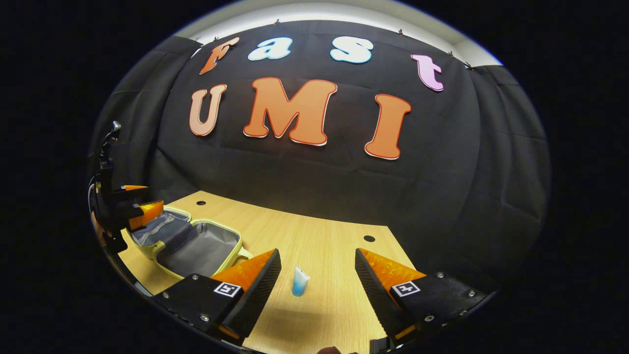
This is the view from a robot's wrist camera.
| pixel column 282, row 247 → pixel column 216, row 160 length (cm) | 57 |
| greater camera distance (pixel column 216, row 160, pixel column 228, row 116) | pixel column 216, row 160 |
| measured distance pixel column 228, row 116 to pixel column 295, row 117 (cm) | 33 |
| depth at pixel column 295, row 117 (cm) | 57 |
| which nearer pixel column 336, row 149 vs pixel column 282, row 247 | pixel column 282, row 247 |
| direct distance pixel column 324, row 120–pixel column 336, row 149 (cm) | 14 |
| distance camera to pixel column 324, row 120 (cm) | 57 |
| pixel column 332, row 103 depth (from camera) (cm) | 55 |
